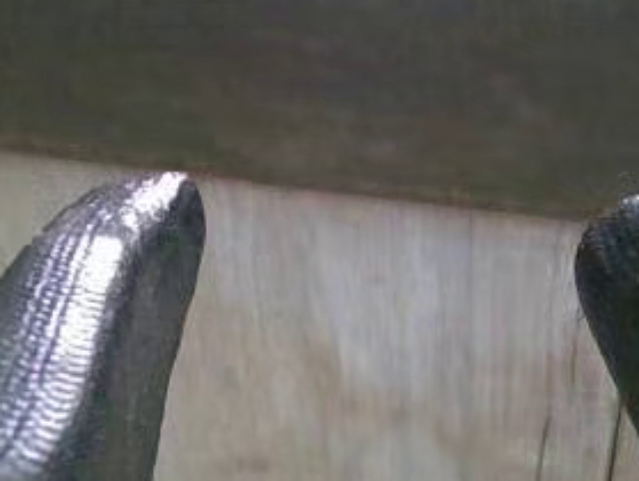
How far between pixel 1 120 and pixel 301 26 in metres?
0.10

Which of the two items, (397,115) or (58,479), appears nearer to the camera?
(58,479)

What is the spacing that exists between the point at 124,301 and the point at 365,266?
0.718 feet

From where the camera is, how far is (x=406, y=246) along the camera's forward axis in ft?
0.92

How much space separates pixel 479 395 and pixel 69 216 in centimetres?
25.0

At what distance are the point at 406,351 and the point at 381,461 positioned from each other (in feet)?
0.21

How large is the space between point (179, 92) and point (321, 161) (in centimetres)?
4.1

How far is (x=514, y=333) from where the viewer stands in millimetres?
292

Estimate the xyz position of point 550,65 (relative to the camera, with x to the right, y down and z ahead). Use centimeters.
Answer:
(5.1, -3.8, 20.0)

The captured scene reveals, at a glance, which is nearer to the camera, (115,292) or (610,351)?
(115,292)

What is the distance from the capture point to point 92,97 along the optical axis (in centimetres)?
24.9

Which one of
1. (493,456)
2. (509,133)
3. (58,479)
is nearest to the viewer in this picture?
(58,479)

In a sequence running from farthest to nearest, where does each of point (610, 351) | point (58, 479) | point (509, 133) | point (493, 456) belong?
1. point (493, 456)
2. point (509, 133)
3. point (610, 351)
4. point (58, 479)

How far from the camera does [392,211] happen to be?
272mm

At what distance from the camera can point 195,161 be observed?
0.25 meters

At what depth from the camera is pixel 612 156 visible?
212 millimetres

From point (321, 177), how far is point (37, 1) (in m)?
0.09

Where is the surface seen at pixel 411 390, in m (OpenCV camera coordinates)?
(0.032, 0.050, 0.326)

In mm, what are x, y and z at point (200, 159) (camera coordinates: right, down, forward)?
(-31, -22, 253)

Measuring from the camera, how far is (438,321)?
29.8cm

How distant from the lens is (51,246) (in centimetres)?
7.9

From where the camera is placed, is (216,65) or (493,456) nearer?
(216,65)

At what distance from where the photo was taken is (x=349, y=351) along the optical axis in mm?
323
